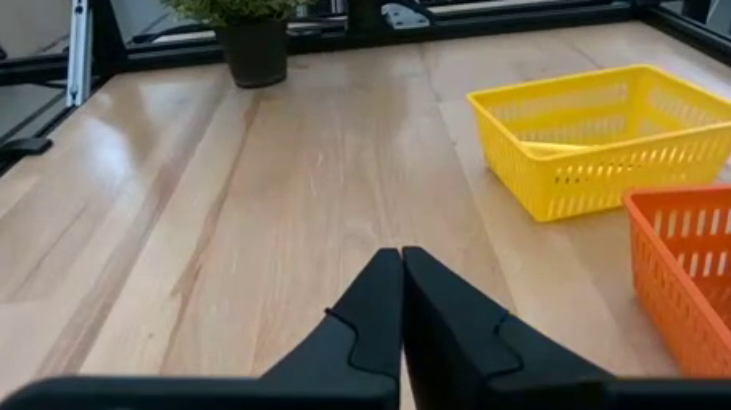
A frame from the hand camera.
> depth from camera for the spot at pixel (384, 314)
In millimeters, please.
74 millimeters
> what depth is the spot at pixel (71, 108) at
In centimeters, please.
61 centimeters
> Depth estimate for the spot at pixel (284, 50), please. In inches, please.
23 inches
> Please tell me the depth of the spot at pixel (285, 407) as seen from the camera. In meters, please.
0.04 meters
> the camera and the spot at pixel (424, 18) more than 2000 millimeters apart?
No
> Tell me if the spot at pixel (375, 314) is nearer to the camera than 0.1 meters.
Yes
